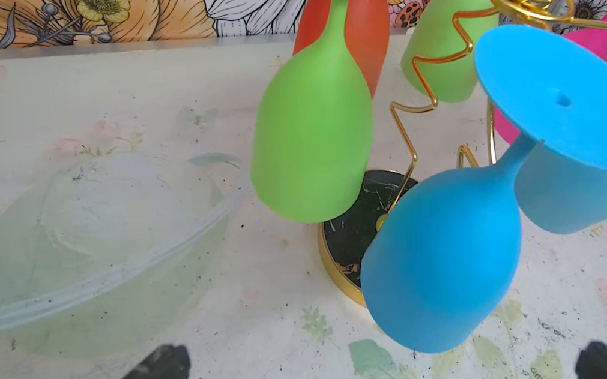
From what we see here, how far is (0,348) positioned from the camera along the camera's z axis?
14.61 inches

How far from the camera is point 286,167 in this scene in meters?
0.243

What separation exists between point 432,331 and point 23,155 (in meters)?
0.430

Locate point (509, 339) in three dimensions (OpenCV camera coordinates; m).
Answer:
(0.213, 0.144, 0.403)

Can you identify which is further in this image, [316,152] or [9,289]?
[9,289]

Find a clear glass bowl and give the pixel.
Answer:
(71,247)

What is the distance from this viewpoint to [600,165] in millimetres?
118

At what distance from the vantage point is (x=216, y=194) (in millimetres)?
462

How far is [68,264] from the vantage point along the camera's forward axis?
0.409 meters

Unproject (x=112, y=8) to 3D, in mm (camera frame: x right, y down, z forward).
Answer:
(-241, -224, 565)

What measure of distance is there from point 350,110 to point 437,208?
71 millimetres

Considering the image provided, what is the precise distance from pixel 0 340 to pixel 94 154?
17.4 centimetres

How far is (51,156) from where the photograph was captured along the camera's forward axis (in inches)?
18.46

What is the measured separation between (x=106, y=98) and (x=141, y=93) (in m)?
0.036

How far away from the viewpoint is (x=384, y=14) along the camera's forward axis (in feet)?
0.958

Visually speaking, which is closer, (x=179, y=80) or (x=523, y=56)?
(x=523, y=56)

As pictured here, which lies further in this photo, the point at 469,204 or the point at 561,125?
the point at 469,204

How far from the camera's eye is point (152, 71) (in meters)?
0.554
